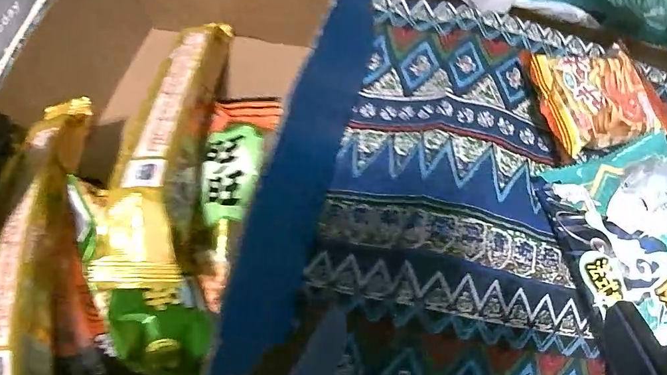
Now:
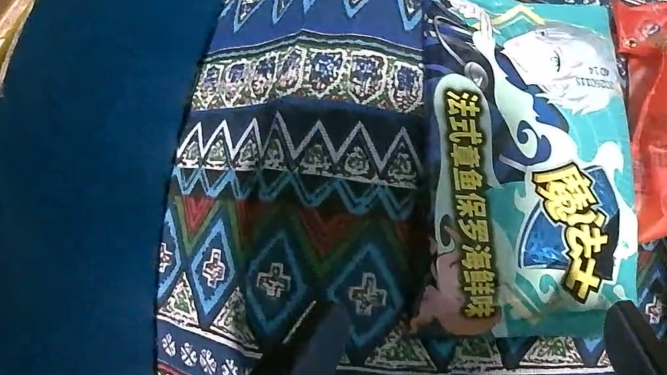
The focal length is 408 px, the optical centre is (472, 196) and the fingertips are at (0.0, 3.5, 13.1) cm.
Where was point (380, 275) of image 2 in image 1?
out of view
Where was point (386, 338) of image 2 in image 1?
out of view
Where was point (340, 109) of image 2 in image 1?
[455, 264]
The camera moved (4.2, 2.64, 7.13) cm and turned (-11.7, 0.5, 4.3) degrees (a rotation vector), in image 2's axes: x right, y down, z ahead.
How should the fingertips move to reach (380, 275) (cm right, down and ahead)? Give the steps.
In image 1: out of view, so can't triangulate
Depth ~ 14.9 cm
Right of the camera ~ -3.5 cm
Down from the camera ~ 3.0 cm
Offset = (right, down, depth) - fingertips = (-3.5, 3.0, 14.9) - (0.0, 3.5, 13.1) = (-3.5, -0.5, 1.8) cm
Between the fingers? no
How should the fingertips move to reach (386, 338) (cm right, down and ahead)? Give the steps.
In image 1: out of view, so can't triangulate
Depth ~ 14.6 cm
Right of the camera ~ -3.3 cm
Down from the camera ~ 5.4 cm
Offset = (right, down, depth) - fingertips = (-3.3, 5.4, 14.6) - (0.0, 3.5, 13.1) = (-3.3, 1.9, 1.5) cm
Between the fingers? no
